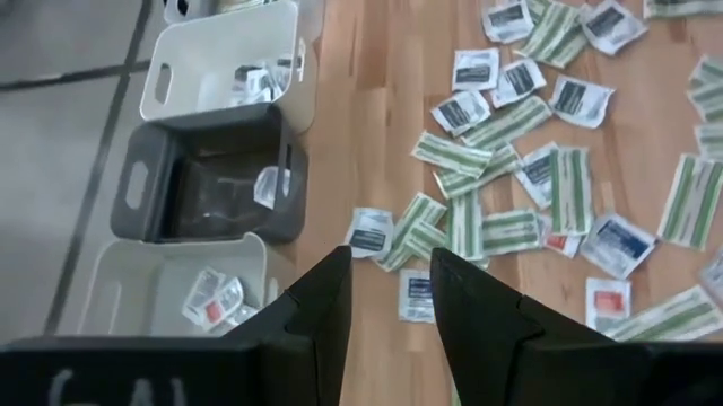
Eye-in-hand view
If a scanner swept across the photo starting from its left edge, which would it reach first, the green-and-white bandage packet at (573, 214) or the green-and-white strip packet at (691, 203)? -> the green-and-white bandage packet
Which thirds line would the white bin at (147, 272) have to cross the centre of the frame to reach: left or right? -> right
